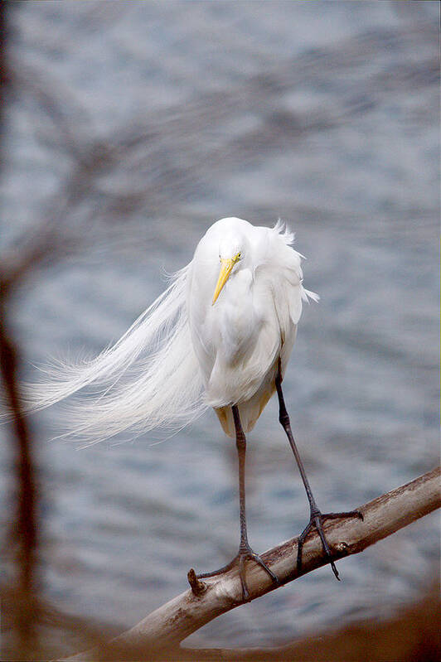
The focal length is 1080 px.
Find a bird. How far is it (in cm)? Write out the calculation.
Location: (202, 356)
Edge pixels: (199, 575), (278, 220)
Size in the image = √((278 - 199)² + (575 - 220)²) = 364 px
Actual size ≈ 67.0 cm
Distance from the camera = focal length × actual size / size in the image = 1080 × 67.0 / 364 = 198.8 cm
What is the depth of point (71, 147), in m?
1.02
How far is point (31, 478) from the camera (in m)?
0.95
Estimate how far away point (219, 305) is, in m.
1.90
